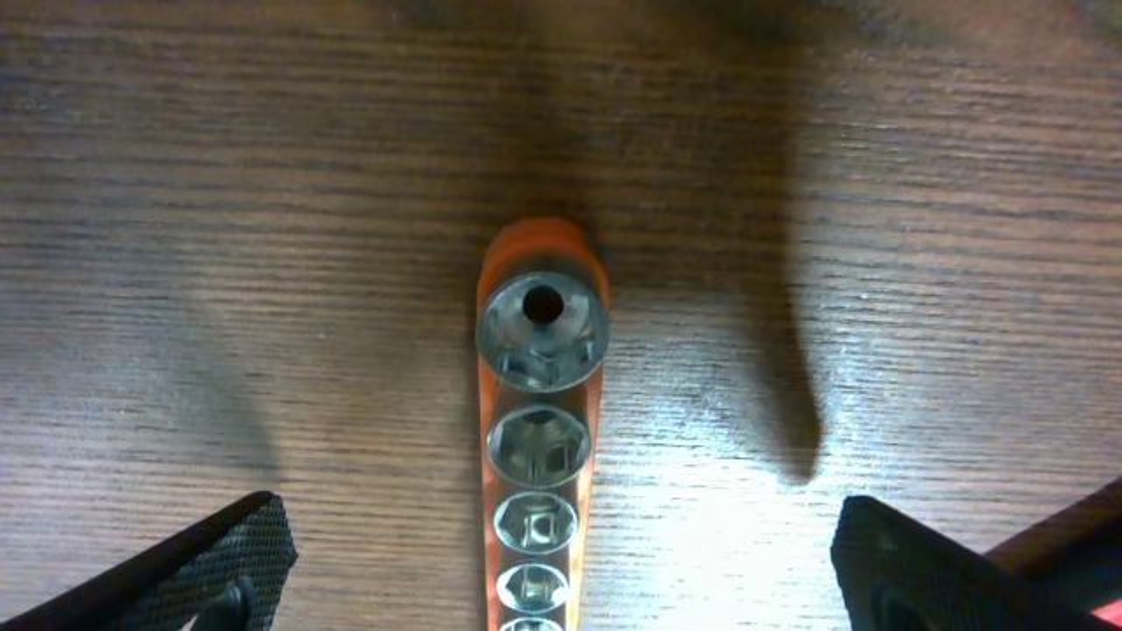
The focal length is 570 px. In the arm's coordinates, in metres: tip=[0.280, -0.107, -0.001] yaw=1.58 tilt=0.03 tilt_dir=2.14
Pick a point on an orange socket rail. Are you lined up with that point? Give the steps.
Orange socket rail: at (489, 502)
Spot straight below the gripper: (554, 522)
Error right in the image ≈ -0.010 m
Error up in the image ≈ 0.009 m
Image right, in the arm's axes = (cos(yaw), sin(yaw)) = (cos(1.58), sin(1.58)) = (-0.009, 1.000)
Image up, in the arm's axes = (-sin(yaw), cos(yaw)) = (-1.000, -0.009)
Move = error right × image right + error up × image up = -0.010 × (-0.009, 1.000) + 0.009 × (-1.000, -0.009) = (-0.009, -0.010) m
Goal = tip + move = (0.280, -0.107) + (-0.009, -0.010) = (0.271, -0.117) m
Distance to move = √((-0.009)² + (-0.010)²) = 0.013 m
Lined up (within 0.02 m)? 0.013 < 0.02, so yes
